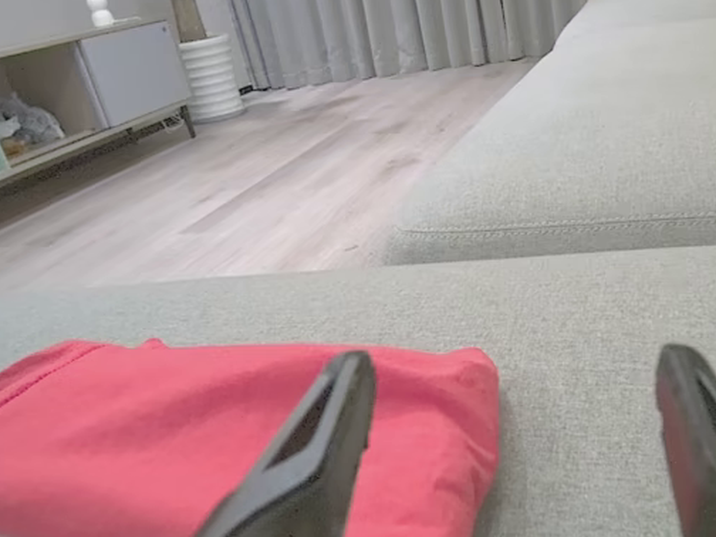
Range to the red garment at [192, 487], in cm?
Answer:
22.7 cm
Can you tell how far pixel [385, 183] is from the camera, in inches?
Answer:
79.6 in
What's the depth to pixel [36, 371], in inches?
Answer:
12.6 in
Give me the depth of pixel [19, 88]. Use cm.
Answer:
289.7 cm
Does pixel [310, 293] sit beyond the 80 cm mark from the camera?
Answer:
Nope
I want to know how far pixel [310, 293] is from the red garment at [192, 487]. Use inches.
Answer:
9.5 in
